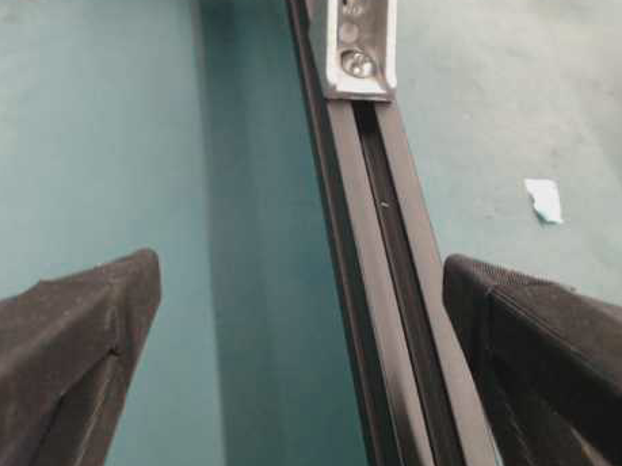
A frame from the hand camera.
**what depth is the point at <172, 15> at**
0.292 metres

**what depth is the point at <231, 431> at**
0.198 metres

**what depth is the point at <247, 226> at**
0.238 metres

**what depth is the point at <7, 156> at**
0.237 metres

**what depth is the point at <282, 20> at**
0.301 metres

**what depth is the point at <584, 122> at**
0.299 metres

